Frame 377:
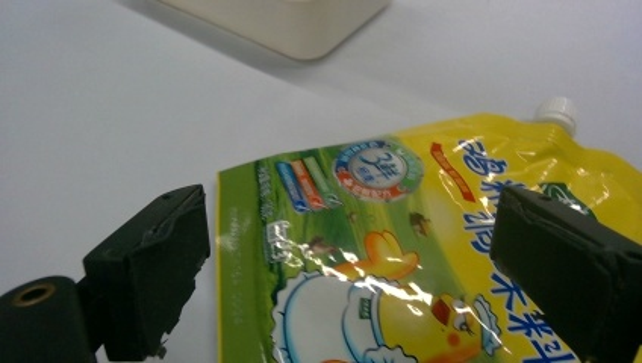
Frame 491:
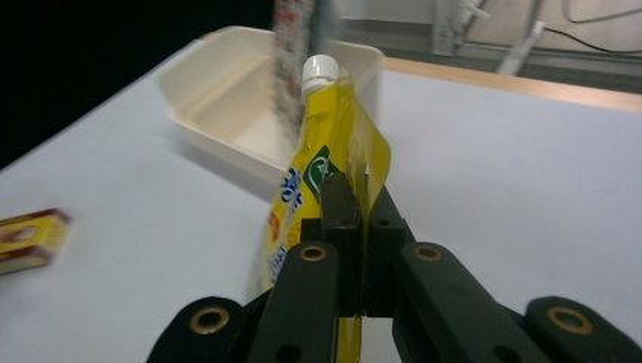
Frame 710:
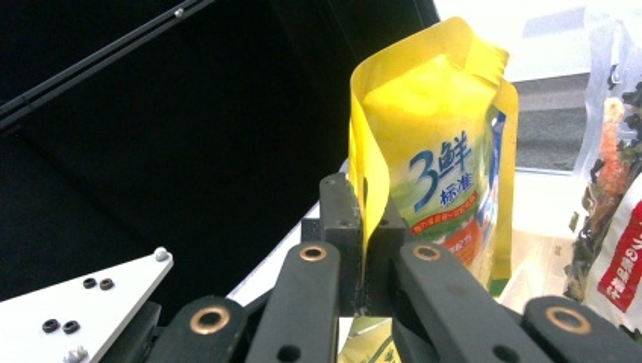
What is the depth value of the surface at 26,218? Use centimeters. 85.7 cm
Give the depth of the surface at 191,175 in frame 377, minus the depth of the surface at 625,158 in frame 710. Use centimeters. 5.1 cm
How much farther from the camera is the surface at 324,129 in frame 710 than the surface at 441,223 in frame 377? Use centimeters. 126.5 cm
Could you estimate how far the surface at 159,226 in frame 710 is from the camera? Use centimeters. 106.8 cm
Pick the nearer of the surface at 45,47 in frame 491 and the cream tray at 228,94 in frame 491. the cream tray at 228,94 in frame 491
